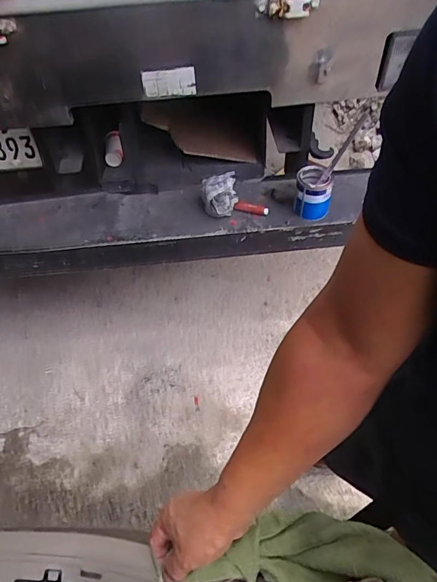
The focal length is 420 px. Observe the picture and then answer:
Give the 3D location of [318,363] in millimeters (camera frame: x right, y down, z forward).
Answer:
(92, 67, 384)

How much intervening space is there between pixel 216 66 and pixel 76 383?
1042 millimetres

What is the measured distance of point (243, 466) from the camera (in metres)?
0.422

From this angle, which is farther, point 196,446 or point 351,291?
point 196,446

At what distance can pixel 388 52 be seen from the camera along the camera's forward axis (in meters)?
1.025

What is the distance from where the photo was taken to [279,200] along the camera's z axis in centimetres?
124.7

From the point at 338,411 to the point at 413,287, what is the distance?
5.94 inches

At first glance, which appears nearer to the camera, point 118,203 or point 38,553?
point 38,553

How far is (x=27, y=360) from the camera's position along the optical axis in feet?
4.804

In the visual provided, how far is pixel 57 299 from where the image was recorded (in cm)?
161.5

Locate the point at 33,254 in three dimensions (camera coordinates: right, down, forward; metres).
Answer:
(-0.517, -0.100, 1.185)

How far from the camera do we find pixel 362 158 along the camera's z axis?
1.949 m

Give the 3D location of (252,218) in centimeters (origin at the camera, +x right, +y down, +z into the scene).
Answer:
(9.8, -20.7, 121.5)

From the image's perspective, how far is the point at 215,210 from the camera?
117.0 cm

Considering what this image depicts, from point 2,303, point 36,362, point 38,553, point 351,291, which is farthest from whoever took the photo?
point 2,303

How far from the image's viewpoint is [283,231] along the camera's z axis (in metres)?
1.208

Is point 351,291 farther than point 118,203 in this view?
No

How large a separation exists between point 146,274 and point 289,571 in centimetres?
129.1

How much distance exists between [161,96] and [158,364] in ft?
2.685

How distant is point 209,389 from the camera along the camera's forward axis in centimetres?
137.0

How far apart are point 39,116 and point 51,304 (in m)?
0.756

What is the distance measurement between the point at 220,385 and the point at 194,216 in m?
0.557

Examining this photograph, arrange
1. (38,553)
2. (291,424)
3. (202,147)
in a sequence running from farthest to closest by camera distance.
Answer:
(202,147) > (38,553) > (291,424)
